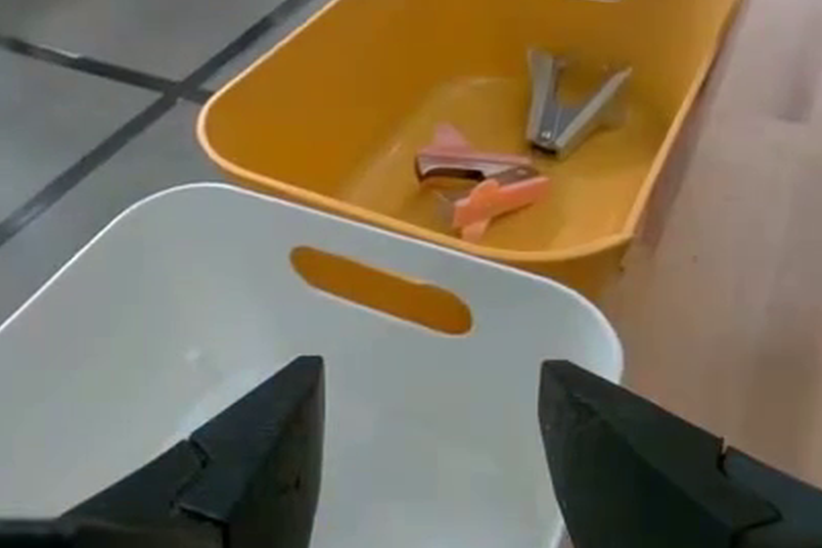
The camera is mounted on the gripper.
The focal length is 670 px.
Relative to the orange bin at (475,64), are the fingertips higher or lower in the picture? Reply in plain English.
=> In the picture, the fingertips appear lower than the orange bin at (475,64).
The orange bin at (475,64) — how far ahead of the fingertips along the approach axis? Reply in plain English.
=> The remaining forward travel before the fingers are even with the orange bin at (475,64) is 281 millimeters.
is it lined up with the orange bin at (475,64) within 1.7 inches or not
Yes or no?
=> No
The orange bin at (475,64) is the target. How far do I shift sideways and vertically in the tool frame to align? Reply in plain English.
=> In gripper coordinates, pointing the fingers straight at the orange bin at (475,64) calls for a shift of 42 millimeters right and 46 millimeters up.
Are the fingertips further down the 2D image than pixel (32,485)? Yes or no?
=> No.
